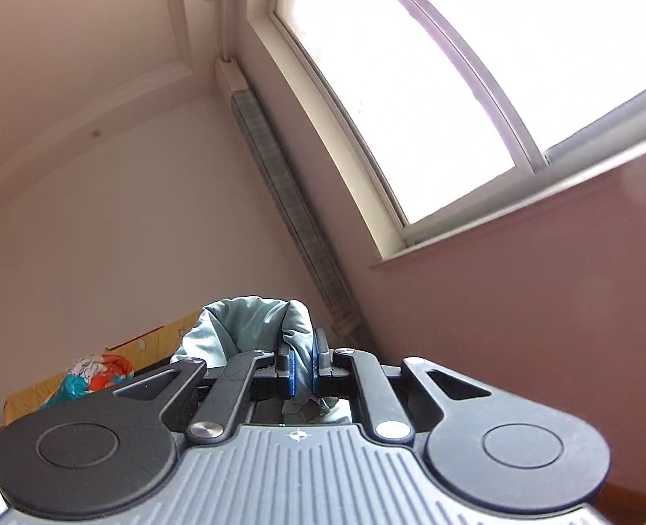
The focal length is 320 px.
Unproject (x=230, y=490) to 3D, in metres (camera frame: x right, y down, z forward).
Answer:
(-0.015, 0.037, 0.041)

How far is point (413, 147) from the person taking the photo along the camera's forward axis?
1.157 meters

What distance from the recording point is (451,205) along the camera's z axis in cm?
105.6

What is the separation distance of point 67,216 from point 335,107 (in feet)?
6.263

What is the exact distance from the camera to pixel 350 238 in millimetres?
1561

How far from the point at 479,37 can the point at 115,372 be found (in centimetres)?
209.5

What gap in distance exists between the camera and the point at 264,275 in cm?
188.5

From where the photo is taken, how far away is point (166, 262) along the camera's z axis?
1.790 metres

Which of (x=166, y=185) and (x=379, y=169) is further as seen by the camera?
(x=166, y=185)

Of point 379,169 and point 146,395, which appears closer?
point 146,395

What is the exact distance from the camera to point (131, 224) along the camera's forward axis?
1.772 meters

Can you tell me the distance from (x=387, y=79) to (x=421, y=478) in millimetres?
1297

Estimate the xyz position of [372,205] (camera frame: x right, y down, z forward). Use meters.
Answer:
(0.218, -0.253, 1.380)

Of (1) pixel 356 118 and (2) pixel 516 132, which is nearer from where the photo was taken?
(2) pixel 516 132

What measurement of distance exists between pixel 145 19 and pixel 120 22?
155mm

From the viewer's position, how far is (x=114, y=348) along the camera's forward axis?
1.639 meters

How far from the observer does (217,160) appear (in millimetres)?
1920

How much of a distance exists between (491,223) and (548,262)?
19.8 cm

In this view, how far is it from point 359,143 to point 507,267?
0.874m

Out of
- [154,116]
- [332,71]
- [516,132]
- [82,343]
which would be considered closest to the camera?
[516,132]

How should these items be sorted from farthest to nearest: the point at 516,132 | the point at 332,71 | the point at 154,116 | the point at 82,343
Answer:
1. the point at 154,116
2. the point at 82,343
3. the point at 332,71
4. the point at 516,132

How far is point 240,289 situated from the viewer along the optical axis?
6.066 ft

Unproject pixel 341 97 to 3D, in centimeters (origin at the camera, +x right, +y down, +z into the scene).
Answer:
(9.4, -78.2, 136.7)
